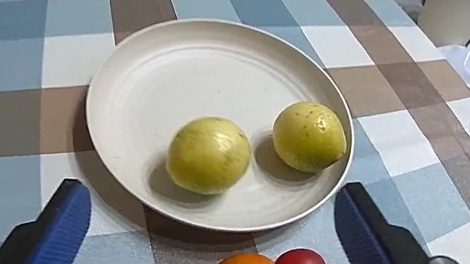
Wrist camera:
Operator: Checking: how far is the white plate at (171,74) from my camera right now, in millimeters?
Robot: 322 millimeters, roughly.
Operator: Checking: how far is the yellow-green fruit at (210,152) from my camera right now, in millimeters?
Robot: 224 millimeters, roughly.
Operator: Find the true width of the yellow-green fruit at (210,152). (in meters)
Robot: Maybe 0.048 meters.
